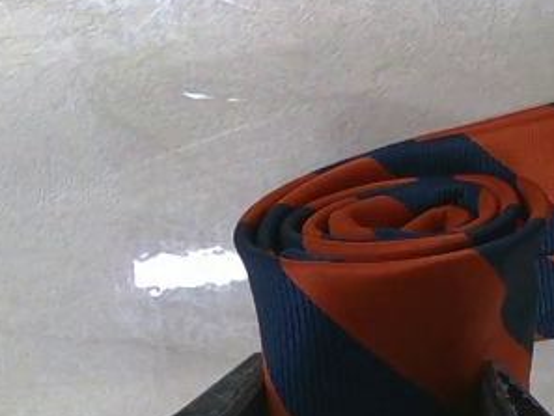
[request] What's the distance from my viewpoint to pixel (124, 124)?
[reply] 19.2 cm.
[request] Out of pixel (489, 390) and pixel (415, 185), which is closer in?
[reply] Pixel (489, 390).
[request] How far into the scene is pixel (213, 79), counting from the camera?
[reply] 18.6 cm.
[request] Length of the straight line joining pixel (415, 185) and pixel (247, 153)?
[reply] 4.8 cm.
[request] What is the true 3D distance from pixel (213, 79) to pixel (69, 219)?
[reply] 5.3 cm.
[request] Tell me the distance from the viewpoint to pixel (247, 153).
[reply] 18.9 cm.
